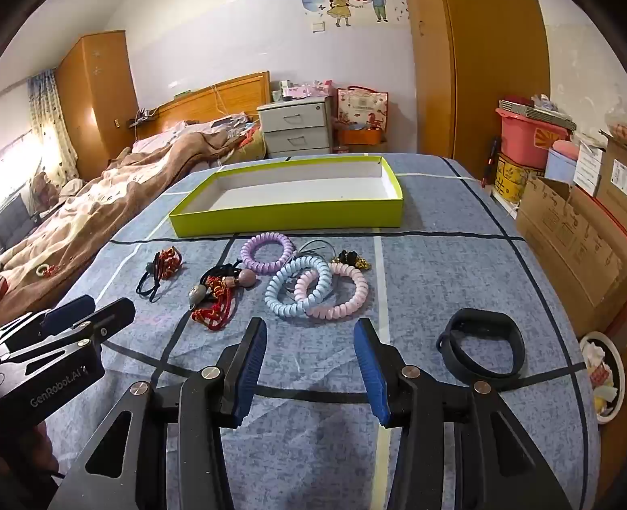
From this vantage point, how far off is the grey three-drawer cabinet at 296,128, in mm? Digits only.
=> 1299
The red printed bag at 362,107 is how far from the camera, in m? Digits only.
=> 1.415
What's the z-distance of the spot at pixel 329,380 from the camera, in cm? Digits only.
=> 13.4
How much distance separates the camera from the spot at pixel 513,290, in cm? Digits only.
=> 16.1
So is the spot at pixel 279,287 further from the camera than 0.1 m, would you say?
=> yes
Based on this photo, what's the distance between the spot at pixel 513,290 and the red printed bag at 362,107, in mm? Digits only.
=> 1615
